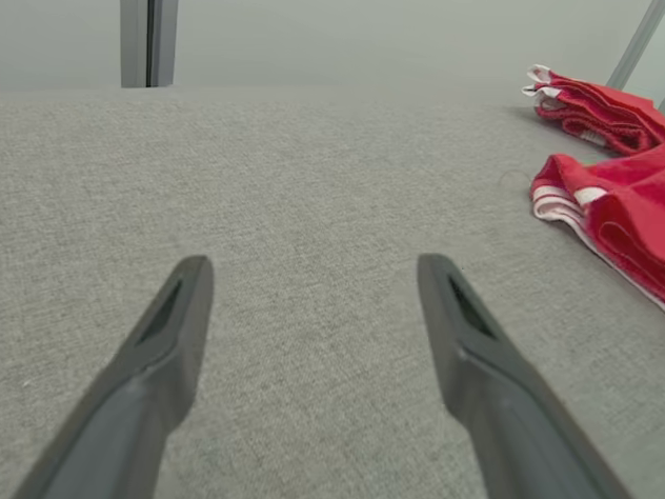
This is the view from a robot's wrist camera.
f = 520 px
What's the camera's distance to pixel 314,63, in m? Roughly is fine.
0.74 m
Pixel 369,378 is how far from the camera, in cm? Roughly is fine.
17 cm
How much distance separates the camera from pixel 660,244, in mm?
240 mm
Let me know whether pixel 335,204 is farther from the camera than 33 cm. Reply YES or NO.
NO
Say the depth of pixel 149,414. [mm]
75 mm
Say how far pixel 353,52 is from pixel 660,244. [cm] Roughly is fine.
61 cm
